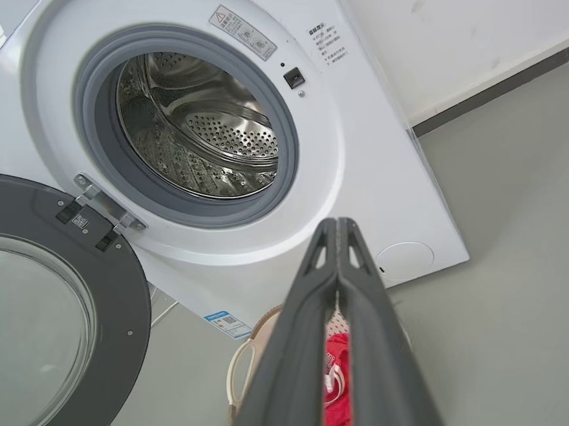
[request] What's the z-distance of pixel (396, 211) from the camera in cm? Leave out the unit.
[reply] 52.9
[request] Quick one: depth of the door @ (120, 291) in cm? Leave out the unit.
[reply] 59.8
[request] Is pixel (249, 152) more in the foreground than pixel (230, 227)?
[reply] No.
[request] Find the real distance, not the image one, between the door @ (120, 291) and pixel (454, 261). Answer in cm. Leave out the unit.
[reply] 61.7
